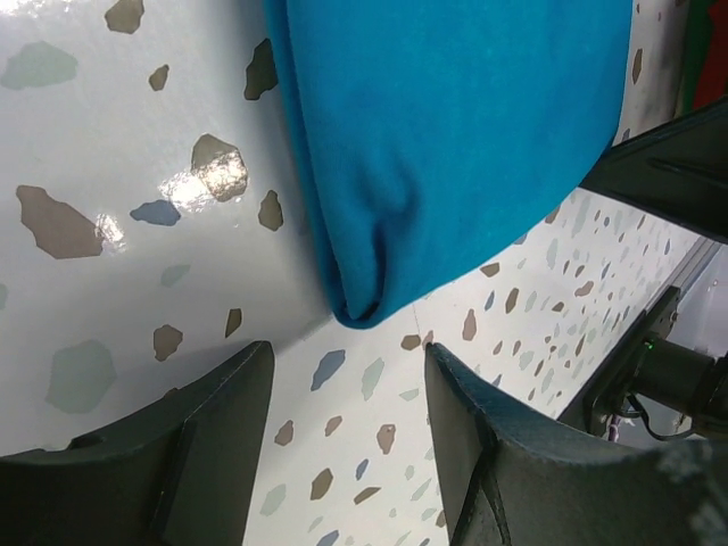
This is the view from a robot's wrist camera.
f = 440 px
From the viewpoint of this photo, the spot at x=449, y=232 is 15.3 cm away.
The estimated depth of the spot at x=163, y=167 from the camera is 11.2 cm.
The range from the camera to the spot at x=377, y=251 is 13.6 cm.
